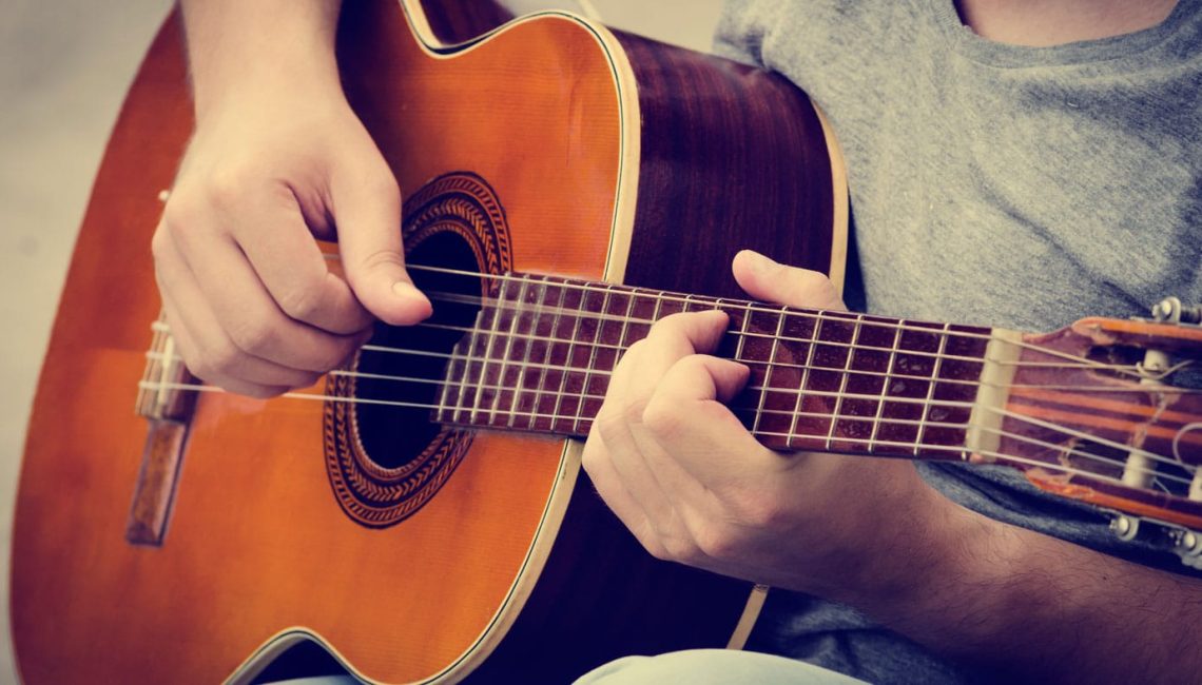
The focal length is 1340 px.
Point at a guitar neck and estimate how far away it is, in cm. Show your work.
Pixel: (780, 351)
Edge pixels: (453, 351), (982, 385)
Apparent size = sqrt((982 - 453)^2 + (385 - 351)^2) = 530 px
Physical size: about 19.4 cm
Distance from the camera = focal length * physical size / apparent size = 1340 * 19.4 / 530 = 49.0 cm
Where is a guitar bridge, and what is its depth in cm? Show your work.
Pixel: (159, 437)
Edge pixels: (149, 544), (161, 315)
Apparent size = sqrt((161 - 149)^2 + (544 - 315)^2) = 229 px
Physical size: about 12.5 cm
Distance from the camera = focal length * physical size / apparent size = 1340 * 12.5 / 229 = 73.1 cm
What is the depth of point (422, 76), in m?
0.68
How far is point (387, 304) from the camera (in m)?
0.57
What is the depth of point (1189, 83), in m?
0.51
